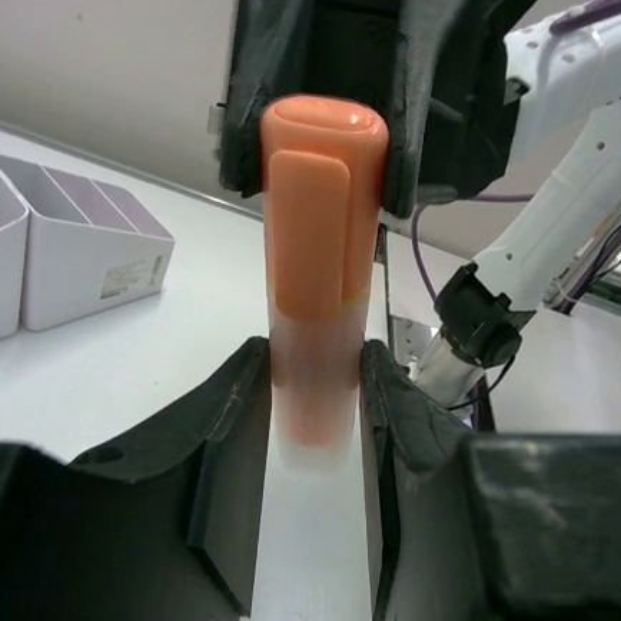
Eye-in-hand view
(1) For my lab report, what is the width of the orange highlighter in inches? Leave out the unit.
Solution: 0.9
